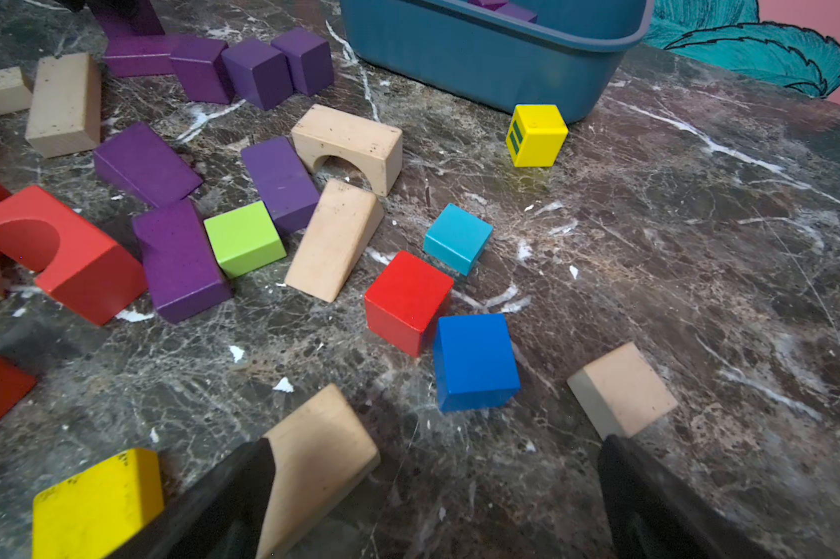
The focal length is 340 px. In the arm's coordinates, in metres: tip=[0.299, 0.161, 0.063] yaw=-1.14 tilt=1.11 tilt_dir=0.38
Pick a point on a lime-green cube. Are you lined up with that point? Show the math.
Lime-green cube: at (243, 235)
Where the gripper would land if lowered vertically: (418, 483)
Error right in the image ≈ -0.095 m
Error up in the image ≈ 0.099 m
Image right, in the arm's axes = (cos(yaw), sin(yaw)) = (cos(-1.14), sin(-1.14)) = (0.418, -0.909)
Image up, in the arm's axes = (-sin(yaw), cos(yaw)) = (0.909, 0.418)
Move = error right * image right + error up * image up = -0.095 * (0.418, -0.909) + 0.099 * (0.909, 0.418) = (0.050, 0.128) m
Target = tip + move = (0.299, 0.161) + (0.050, 0.128) = (0.349, 0.289) m
Distance to move = sqrt(0.050^2 + 0.128^2) = 0.137 m
Lined up (within 0.02 m)? 0.137 >= 0.02, so no
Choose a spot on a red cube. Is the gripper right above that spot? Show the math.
Red cube: at (410, 295)
Where the gripper would land if lowered vertically: (418, 483)
Error right in the image ≈ -0.008 m
Error up in the image ≈ 0.061 m
Image right, in the arm's axes = (cos(yaw), sin(yaw)) = (cos(-1.14), sin(-1.14)) = (0.418, -0.909)
Image up, in the arm's axes = (-sin(yaw), cos(yaw)) = (0.909, 0.418)
Move = error right * image right + error up * image up = -0.008 * (0.418, -0.909) + 0.061 * (0.909, 0.418) = (0.052, 0.033) m
Target = tip + move = (0.299, 0.161) + (0.052, 0.033) = (0.351, 0.194) m
Distance to move = sqrt(0.052^2 + 0.033^2) = 0.062 m
Lined up (within 0.02 m)? 0.062 >= 0.02, so no
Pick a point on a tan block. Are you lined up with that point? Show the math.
Tan block: at (622, 395)
Where the gripper would land if lowered vertically: (418, 483)
Error right in the image ≈ 0.084 m
Error up in the image ≈ 0.029 m
Image right, in the arm's axes = (cos(yaw), sin(yaw)) = (cos(-1.14), sin(-1.14)) = (0.418, -0.909)
Image up, in the arm's axes = (-sin(yaw), cos(yaw)) = (0.909, 0.418)
Move = error right * image right + error up * image up = 0.084 * (0.418, -0.909) + 0.029 * (0.909, 0.418) = (0.061, -0.064) m
Target = tip + move = (0.299, 0.161) + (0.061, -0.064) = (0.360, 0.097) m
Distance to move = sqrt(0.061^2 + (-0.064)^2) = 0.088 m
Lined up (within 0.02 m)? 0.088 >= 0.02, so no
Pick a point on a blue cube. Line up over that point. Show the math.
Blue cube: at (459, 233)
Where the gripper would land if lowered vertically: (418, 483)
Error right in the image ≈ 0.017 m
Error up in the image ≈ 0.110 m
Image right, in the arm's axes = (cos(yaw), sin(yaw)) = (cos(-1.14), sin(-1.14)) = (0.418, -0.909)
Image up, in the arm's axes = (-sin(yaw), cos(yaw)) = (0.909, 0.418)
Move = error right * image right + error up * image up = 0.017 * (0.418, -0.909) + 0.110 * (0.909, 0.418) = (0.107, 0.031) m
Target = tip + move = (0.299, 0.161) + (0.107, 0.031) = (0.406, 0.192) m
Distance to move = sqrt(0.107^2 + 0.031^2) = 0.111 m
Lined up already (within 0.02 m)? 0.111 >= 0.02, so no
